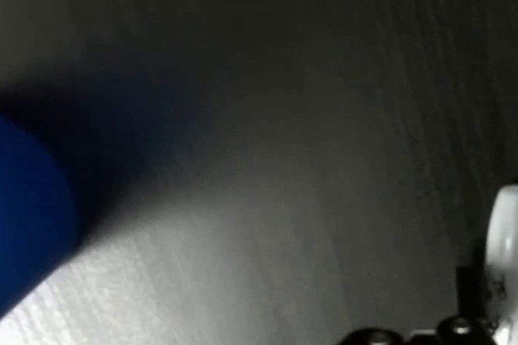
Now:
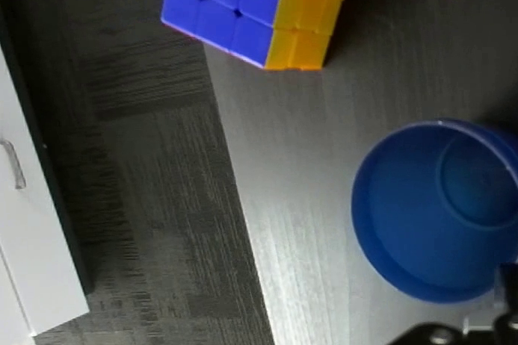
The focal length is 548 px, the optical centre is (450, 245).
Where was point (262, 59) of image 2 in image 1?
out of view
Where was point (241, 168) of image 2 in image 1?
out of view
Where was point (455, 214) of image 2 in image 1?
out of view
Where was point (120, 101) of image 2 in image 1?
out of view
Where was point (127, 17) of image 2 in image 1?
out of view
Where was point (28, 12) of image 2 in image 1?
out of view
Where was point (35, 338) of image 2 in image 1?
out of view
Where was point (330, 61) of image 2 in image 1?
out of view
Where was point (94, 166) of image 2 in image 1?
out of view
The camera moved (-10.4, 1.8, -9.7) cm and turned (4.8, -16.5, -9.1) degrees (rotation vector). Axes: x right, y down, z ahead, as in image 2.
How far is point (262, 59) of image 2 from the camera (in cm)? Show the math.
Match in image 1: out of view, so can't triangulate
Depth by eye ≈ 26.1 cm
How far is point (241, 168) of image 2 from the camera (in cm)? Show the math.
Match in image 1: out of view, so can't triangulate
Depth by eye ≈ 35.4 cm
